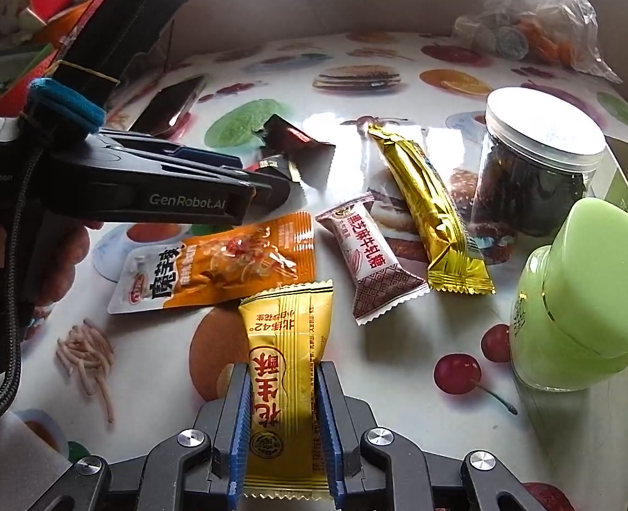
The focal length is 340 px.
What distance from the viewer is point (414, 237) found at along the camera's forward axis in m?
0.17

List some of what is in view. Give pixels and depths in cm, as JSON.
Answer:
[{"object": "yellow snack packet", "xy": [287, 349], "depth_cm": 11.1}]

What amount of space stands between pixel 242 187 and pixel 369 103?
20.1 cm

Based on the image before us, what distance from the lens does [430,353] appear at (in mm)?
133

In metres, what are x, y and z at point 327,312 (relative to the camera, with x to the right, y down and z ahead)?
(0.005, 0.021, 0.123)

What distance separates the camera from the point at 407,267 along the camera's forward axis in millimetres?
162

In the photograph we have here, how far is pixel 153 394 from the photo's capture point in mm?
139

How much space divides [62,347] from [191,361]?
10.3 centimetres

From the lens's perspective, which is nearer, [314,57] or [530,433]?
[530,433]

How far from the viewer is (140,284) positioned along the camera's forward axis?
0.18m

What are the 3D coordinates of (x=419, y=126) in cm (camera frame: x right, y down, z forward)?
(8.3, -10.1, 24.4)

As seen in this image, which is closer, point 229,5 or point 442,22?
point 442,22

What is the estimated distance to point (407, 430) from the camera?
11.5 centimetres

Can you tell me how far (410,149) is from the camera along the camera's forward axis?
7.32 inches

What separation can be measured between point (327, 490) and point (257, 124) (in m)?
0.28

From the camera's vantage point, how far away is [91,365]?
0.15 metres

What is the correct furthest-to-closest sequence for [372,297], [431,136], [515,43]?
[515,43]
[431,136]
[372,297]

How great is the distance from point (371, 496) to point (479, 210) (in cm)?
16.5
